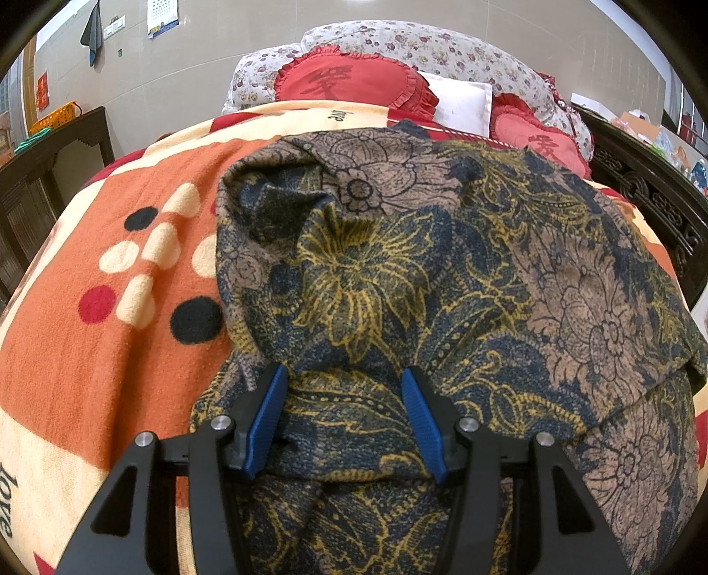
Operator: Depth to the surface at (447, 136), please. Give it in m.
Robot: 0.260
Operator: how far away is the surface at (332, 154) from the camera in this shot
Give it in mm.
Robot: 157
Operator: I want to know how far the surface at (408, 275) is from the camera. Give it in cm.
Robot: 12.9
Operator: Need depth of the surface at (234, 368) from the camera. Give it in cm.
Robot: 10.5
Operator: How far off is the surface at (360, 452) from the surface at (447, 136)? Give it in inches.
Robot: 12.9
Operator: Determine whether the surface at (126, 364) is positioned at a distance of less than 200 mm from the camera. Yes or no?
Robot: Yes.
